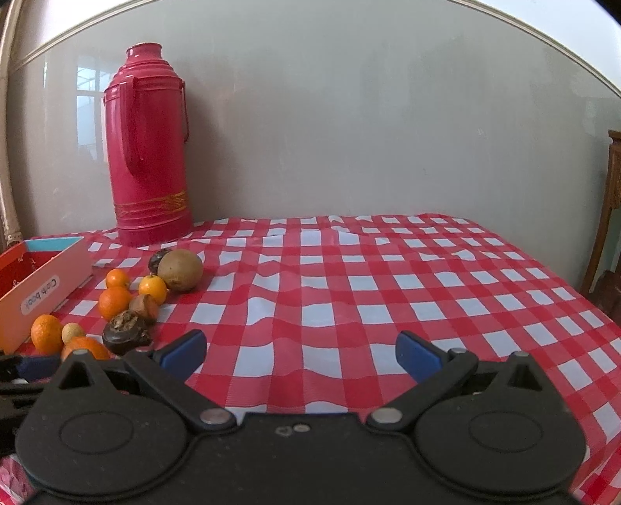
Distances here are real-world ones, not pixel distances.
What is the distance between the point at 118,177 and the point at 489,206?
773mm

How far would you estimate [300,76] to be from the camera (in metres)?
0.49

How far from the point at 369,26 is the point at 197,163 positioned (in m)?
0.46

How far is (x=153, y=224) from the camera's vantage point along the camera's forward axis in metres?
0.43

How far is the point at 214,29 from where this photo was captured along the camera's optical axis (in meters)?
0.44

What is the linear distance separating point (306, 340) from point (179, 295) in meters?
0.16

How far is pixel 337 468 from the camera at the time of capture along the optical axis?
0.04 meters

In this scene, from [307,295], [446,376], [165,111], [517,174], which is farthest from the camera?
[517,174]

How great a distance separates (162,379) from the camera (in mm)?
67

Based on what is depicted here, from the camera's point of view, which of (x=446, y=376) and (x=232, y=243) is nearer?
(x=446, y=376)

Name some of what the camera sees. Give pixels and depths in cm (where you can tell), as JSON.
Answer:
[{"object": "wooden chair", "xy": [613, 188]}, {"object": "tall red thermos", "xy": [148, 155], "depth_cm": 38.9}]

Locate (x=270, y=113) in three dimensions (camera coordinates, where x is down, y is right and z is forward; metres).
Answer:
(-0.269, -0.076, 0.515)

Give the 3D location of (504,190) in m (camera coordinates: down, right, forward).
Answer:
(-0.155, 0.472, 0.585)

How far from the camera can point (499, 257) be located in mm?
387

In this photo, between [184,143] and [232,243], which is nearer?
[232,243]

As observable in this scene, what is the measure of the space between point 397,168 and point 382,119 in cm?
10.5

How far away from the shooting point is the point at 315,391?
0.18 m

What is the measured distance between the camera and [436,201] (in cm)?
59.1
